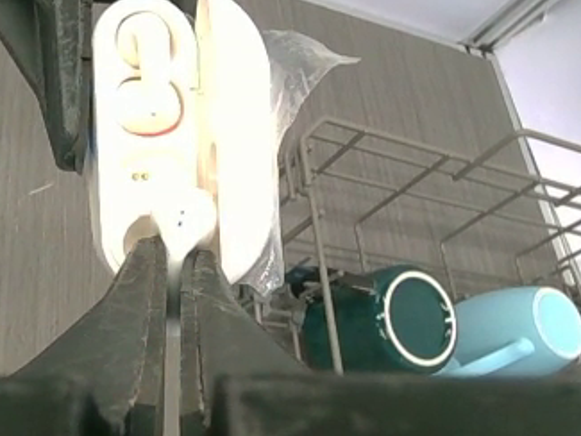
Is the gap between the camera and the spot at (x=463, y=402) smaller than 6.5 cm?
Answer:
yes
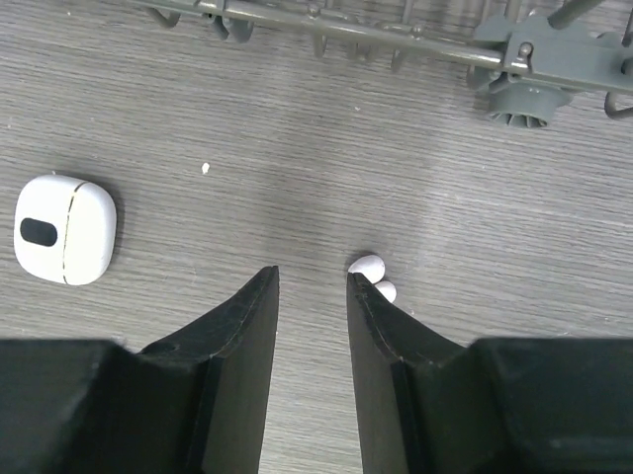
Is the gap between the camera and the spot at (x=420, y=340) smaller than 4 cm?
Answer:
no
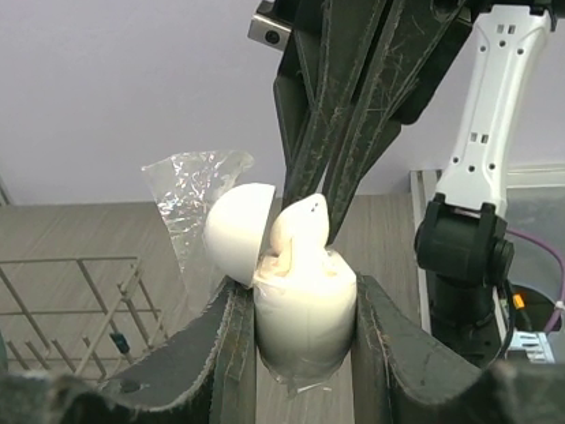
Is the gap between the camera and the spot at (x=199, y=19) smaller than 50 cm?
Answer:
no
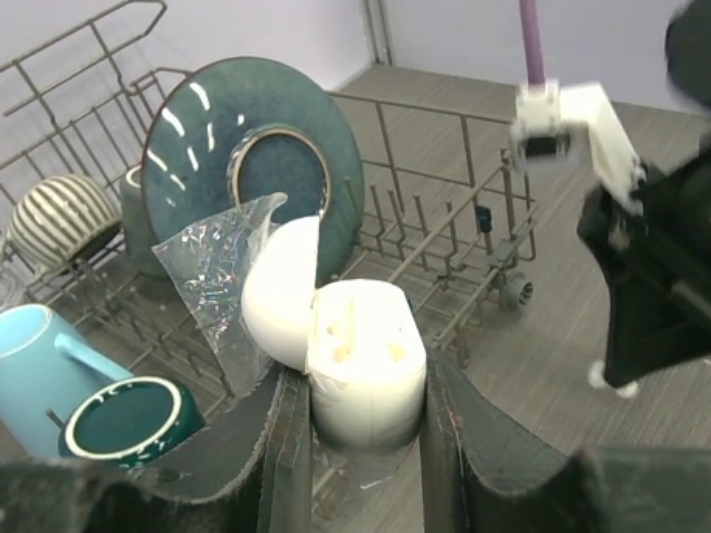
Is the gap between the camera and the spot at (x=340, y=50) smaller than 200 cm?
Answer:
yes
